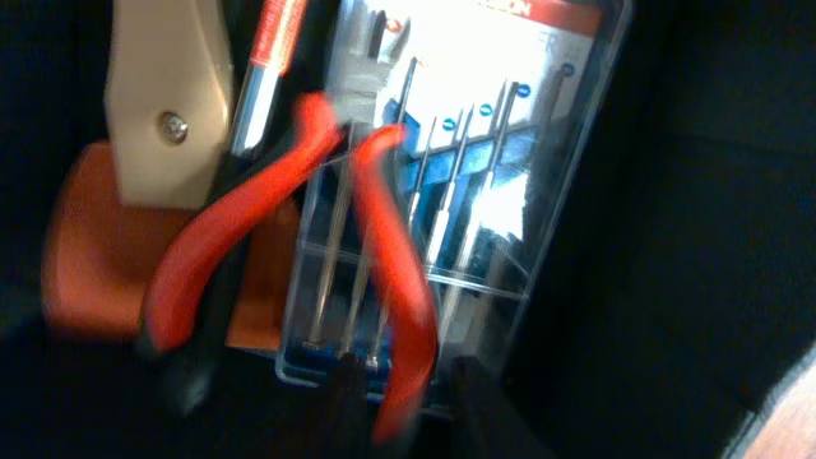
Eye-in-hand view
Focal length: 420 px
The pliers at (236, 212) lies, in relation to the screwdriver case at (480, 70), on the left side of it in the image.
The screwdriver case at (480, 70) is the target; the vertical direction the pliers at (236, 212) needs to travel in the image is up.
